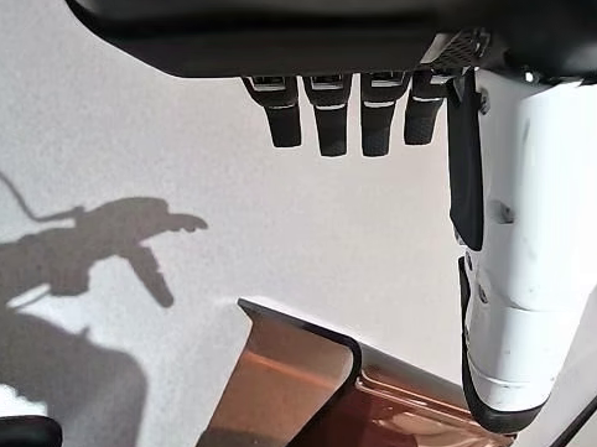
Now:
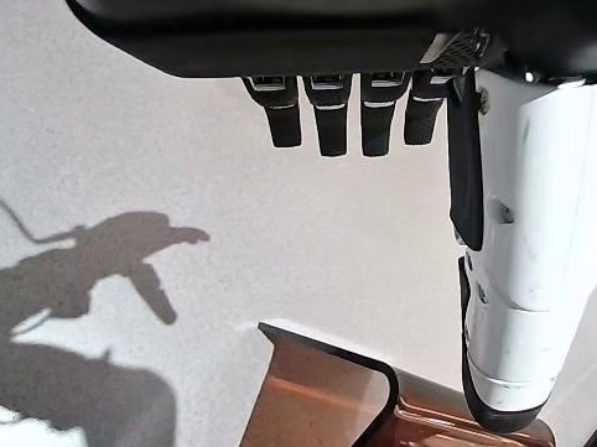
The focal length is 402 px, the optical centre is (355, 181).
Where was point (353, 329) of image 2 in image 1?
[333, 311]
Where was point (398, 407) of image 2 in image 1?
[359, 380]
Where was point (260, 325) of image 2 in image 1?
[240, 301]
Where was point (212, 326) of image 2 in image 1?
[191, 298]
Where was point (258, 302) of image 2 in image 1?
[239, 280]
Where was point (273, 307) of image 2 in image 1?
[254, 285]
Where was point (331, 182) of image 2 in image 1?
[319, 165]
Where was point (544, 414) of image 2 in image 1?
hidden
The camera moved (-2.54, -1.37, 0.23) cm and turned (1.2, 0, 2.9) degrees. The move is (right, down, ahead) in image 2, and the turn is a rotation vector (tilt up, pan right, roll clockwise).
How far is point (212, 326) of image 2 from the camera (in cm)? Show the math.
Match in image 1: (191, 298)
Lens distortion: small
Without the rotation = (191, 298) rotated by (-1.2, 0, -2.9) degrees = (196, 315)
Parallax in x = 196 − 212 = -16 px
Pixels from centre = 196 − 355 = -159 px
Depth = (focal length × move right − pixels from centre × move ahead) ÷ parallax = (402 × (-2.54) − (-159) × 0.23) ÷ (-16) = (-1021.08 − (-36.57)) ÷ (-16) = -984.51 ÷ (-16) = 61.5 cm
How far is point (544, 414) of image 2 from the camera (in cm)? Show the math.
Match in image 1: hidden, so can't triangulate
Estimated depth ≈ 100.4 cm
